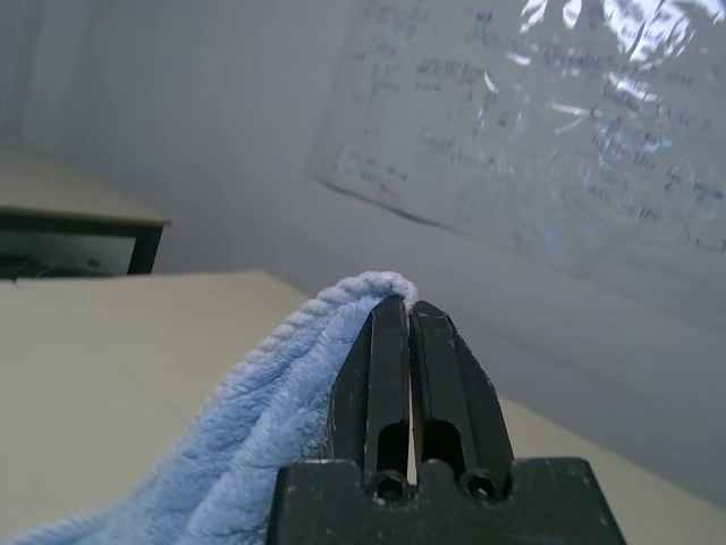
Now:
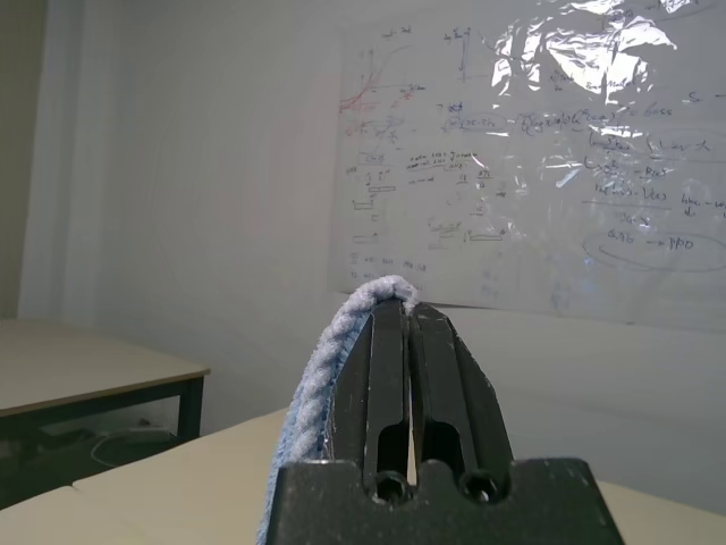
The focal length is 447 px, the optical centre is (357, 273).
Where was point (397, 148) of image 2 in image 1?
[413, 45]
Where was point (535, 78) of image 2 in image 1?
[575, 9]
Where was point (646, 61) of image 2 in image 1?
[688, 21]
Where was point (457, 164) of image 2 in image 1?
[468, 79]
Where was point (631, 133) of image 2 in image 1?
[645, 93]
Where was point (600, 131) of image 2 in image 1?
[617, 83]
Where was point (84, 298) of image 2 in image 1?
[46, 122]
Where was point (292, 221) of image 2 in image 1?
[284, 96]
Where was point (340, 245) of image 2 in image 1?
[328, 133]
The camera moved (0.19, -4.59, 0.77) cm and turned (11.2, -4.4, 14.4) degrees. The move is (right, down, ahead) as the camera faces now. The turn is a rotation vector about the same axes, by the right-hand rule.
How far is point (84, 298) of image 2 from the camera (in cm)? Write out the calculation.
Same point in image 1: (46, 122)
Lens distortion: small
Corrected for the turn = (46, 122) rotated by (-11.2, 4.4, -14.4) degrees = (87, 289)
Parallax in y = 289 - 298 = -9 px, too small to triangulate
Depth ≈ 204.2 cm
